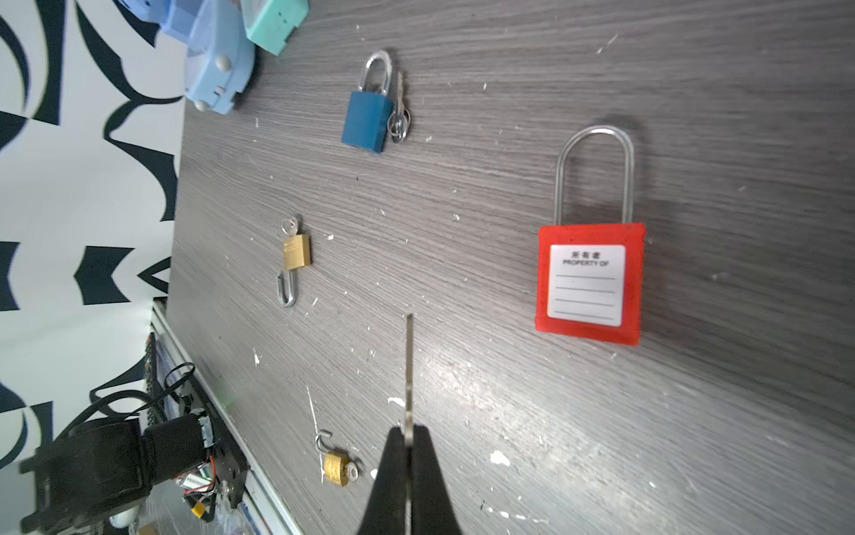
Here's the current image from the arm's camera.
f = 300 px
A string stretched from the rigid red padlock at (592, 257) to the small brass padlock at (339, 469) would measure 23 centimetres.
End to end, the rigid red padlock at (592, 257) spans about 9 centimetres.
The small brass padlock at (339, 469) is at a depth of 24 centimetres.
